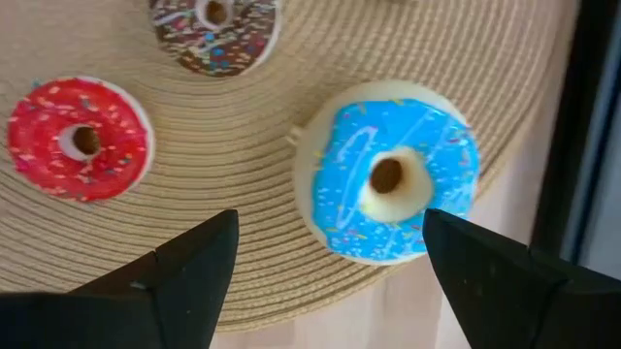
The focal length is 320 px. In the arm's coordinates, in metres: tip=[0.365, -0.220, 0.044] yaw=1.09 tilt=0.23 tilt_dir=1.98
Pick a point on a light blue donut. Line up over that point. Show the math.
Light blue donut: at (389, 179)
Where the gripper would land: (327, 209)
Offset right in the picture ≈ 0.033 m
Offset up in the picture ≈ 0.007 m
Picture right, in the arm's axes = (cos(yaw), sin(yaw)) = (cos(1.09), sin(1.09)) = (0.462, 0.887)
Picture up, in the arm's axes = (-sin(yaw), cos(yaw)) = (-0.887, 0.462)
Move = offset right × picture right + offset up × picture up = 0.033 × (0.462, 0.887) + 0.007 × (-0.887, 0.462) = (0.009, 0.033) m
Goal = tip + move = (0.365, -0.220) + (0.009, 0.033) = (0.374, -0.187) m
Length of the move = √(0.009² + 0.033²) = 0.034 m
Lined up already (within 0.02 m)? 0.034 ≥ 0.02, so no
